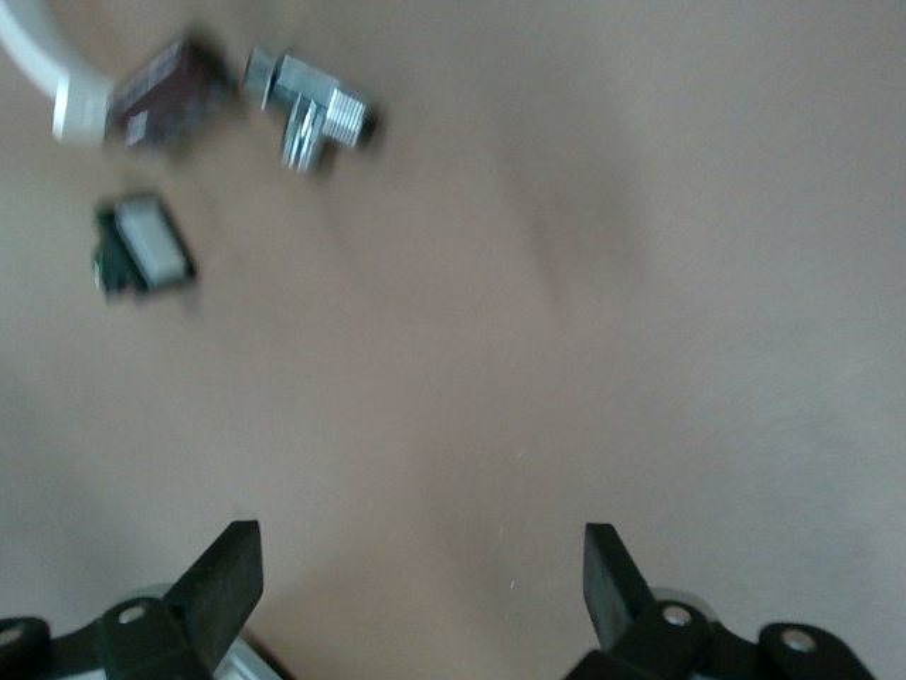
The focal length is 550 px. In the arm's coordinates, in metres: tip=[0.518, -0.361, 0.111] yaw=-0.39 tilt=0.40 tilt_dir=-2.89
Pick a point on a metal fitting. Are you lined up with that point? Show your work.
Metal fitting: at (306, 115)
Spot straight below the gripper: (513, 398)
Error right in the image ≈ -0.089 m
Error up in the image ≈ 0.131 m
Image right, in the arm's axes = (cos(yaw), sin(yaw)) = (cos(-0.39), sin(-0.39)) = (0.925, -0.380)
Image up, in the arm's axes = (-sin(yaw), cos(yaw)) = (0.380, 0.925)
Move = error right · image right + error up · image up = -0.089 · (0.925, -0.380) + 0.131 · (0.380, 0.925) = (-0.033, 0.155) m
Goal = tip + move = (0.518, -0.361) + (-0.033, 0.155) = (0.485, -0.206) m
Length of the move = √((-0.033)² + 0.155²) = 0.158 m
Lined up (within 0.02 m)? 0.158 ≥ 0.02, so no
